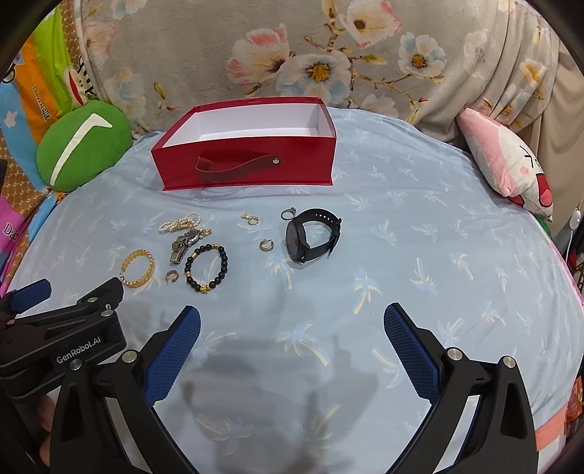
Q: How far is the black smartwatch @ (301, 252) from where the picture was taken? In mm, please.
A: 255
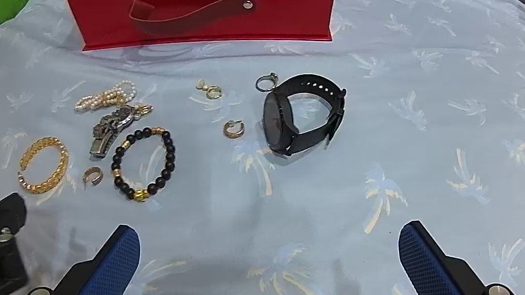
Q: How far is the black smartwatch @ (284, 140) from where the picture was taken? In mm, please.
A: 239
